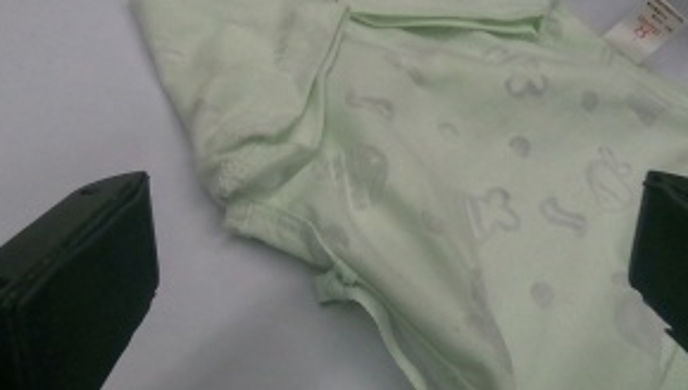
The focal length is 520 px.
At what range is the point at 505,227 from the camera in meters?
0.177

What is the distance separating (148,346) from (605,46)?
0.764 feet

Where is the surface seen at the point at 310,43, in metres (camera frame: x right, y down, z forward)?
(-0.013, -0.057, 0.191)

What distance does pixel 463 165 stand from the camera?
186mm

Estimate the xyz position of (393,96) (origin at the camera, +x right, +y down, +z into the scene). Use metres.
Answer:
(0.018, -0.036, 0.185)

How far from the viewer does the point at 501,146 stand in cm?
19.6

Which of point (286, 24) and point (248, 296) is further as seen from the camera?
point (286, 24)

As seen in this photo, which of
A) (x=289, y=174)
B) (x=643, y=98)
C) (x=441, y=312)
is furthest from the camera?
(x=643, y=98)

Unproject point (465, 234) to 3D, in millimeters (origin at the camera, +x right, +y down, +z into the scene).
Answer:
(37, 12, 159)

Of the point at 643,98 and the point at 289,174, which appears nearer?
the point at 289,174

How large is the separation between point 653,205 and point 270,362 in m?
0.099

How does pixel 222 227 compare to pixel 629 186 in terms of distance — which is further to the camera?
pixel 629 186

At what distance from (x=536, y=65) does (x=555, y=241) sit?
0.070 m

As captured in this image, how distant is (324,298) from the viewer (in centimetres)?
14.8

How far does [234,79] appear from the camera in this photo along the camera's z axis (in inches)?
6.98

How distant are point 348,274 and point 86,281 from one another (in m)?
0.078

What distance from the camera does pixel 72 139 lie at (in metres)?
0.167

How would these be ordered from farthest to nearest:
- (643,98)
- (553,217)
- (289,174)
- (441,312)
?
(643,98), (553,217), (289,174), (441,312)

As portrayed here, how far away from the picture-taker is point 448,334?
132 mm

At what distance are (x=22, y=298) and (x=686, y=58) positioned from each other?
0.298m

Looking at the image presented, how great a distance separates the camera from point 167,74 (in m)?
0.186

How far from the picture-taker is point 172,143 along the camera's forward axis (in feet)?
0.569
